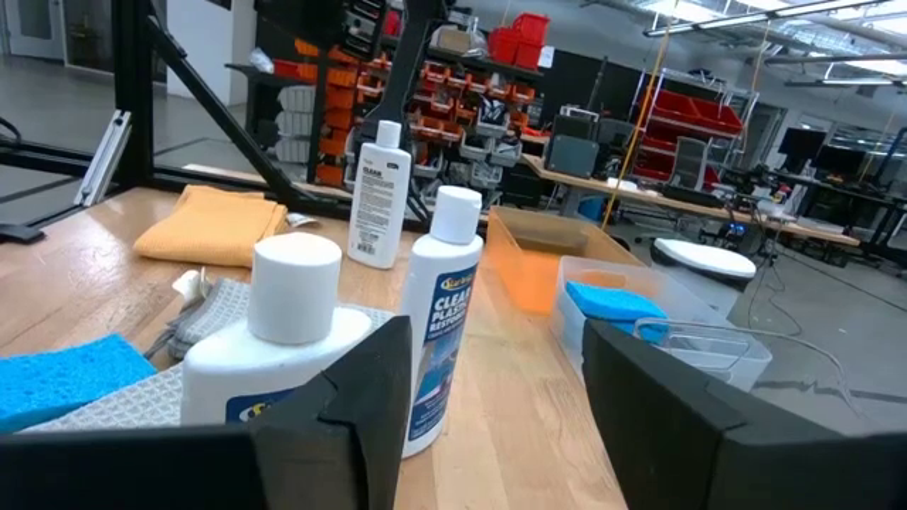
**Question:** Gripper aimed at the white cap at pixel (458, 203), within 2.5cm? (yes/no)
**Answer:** Yes.

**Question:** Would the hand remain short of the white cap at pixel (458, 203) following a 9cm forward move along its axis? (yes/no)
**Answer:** Yes.

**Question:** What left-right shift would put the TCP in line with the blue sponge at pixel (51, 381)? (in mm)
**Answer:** 259mm left.

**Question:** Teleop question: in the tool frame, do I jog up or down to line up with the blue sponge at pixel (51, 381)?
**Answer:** Down.

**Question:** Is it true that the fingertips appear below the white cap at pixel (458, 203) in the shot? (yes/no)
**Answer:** Yes.

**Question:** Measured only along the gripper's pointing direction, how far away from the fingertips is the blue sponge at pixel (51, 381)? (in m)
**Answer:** 0.137m.

